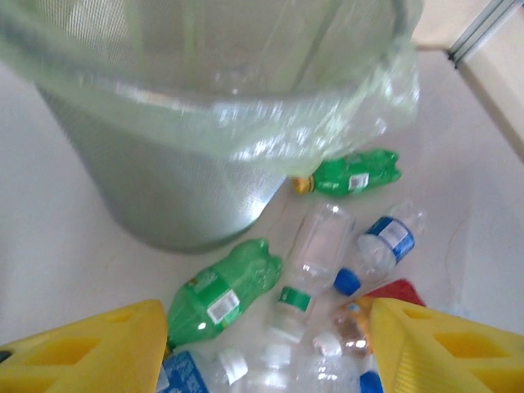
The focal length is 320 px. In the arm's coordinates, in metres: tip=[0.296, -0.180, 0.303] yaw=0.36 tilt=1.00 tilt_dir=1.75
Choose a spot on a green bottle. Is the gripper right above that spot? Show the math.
Green bottle: at (357, 172)
Going straight down, the gripper lands at: (200, 360)
Gap right in the image ~ 0.186 m
Gap up in the image ~ 0.228 m
Image right, in the arm's axes = (cos(yaw), sin(yaw)) = (cos(0.36), sin(0.36)) = (0.936, 0.352)
Image up, in the arm's axes = (-sin(yaw), cos(yaw)) = (-0.352, 0.936)
Move = gap right * image right + gap up * image up = 0.186 * (0.936, 0.352) + 0.228 * (-0.352, 0.936) = (0.094, 0.279) m
Goal = tip + move = (0.296, -0.180) + (0.094, 0.279) = (0.390, 0.099) m
Distance to move = sqrt(0.094**2 + 0.279**2) = 0.294 m
Lined up (within 0.02 m)? 0.294 >= 0.02, so no
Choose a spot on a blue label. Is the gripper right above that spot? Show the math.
Blue label: at (395, 235)
Going straight down, the gripper lands at: (200, 360)
Gap right in the image ~ 0.228 m
Gap up in the image ~ 0.142 m
Image right, in the arm's axes = (cos(yaw), sin(yaw)) = (cos(0.36), sin(0.36)) = (0.936, 0.352)
Image up, in the arm's axes = (-sin(yaw), cos(yaw)) = (-0.352, 0.936)
Move = gap right * image right + gap up * image up = 0.228 * (0.936, 0.352) + 0.142 * (-0.352, 0.936) = (0.163, 0.213) m
Goal = tip + move = (0.296, -0.180) + (0.163, 0.213) = (0.459, 0.033) m
Distance to move = sqrt(0.163**2 + 0.213**2) = 0.268 m
Lined up (within 0.02 m)? 0.268 >= 0.02, so no
